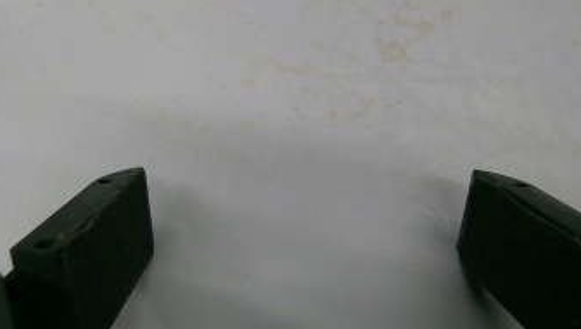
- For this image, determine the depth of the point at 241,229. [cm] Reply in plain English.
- The point at 241,229 has a depth from the camera of 10.4 cm.
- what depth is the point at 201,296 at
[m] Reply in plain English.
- The range from the camera to the point at 201,296 is 0.095 m.
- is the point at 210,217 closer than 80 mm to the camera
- no
